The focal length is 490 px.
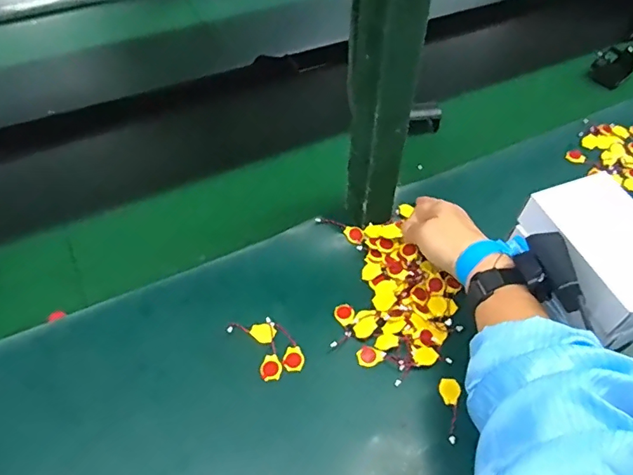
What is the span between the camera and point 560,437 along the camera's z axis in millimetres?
280

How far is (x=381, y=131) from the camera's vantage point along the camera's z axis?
45.6 cm

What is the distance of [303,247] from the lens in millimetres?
546

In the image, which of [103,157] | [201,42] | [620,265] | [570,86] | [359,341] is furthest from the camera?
[201,42]

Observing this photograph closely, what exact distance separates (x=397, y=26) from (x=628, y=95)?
1.917 ft

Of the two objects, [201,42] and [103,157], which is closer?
[103,157]

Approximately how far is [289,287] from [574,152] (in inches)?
17.66

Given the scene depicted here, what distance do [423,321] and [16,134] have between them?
59.0cm

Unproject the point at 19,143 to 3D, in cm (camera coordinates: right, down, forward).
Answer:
(-39.5, -12.6, 66.9)

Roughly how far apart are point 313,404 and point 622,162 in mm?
535

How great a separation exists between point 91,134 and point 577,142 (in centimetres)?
67.9

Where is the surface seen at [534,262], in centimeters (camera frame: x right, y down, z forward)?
(18.4, 2.1, 40.0)

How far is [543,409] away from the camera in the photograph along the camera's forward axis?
0.972 feet

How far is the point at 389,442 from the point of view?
17.29 inches

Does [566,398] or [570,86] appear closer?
[566,398]

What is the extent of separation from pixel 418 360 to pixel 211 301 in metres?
0.218

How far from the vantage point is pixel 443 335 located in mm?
486

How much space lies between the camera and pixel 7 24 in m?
0.876

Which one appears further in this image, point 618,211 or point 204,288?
point 204,288

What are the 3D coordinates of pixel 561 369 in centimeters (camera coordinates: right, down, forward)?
(15.8, 8.5, 30.5)

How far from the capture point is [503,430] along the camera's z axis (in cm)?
31.4

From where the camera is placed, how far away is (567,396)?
29.2 cm

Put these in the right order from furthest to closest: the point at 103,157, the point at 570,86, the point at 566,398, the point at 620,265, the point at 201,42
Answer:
the point at 201,42, the point at 570,86, the point at 103,157, the point at 620,265, the point at 566,398
